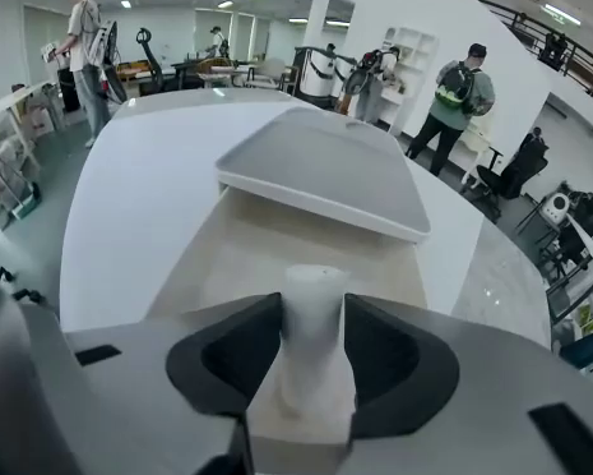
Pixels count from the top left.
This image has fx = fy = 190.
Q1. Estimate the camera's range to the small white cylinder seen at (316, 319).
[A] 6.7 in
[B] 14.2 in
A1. [A]

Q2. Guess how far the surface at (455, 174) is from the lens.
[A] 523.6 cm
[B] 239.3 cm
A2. [B]

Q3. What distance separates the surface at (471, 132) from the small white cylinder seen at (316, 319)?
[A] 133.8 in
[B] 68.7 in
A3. [A]

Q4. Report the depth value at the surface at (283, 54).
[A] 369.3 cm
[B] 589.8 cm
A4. [B]

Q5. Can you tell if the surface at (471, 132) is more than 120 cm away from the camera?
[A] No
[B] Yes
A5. [B]

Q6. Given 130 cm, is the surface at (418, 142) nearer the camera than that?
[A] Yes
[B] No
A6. [B]

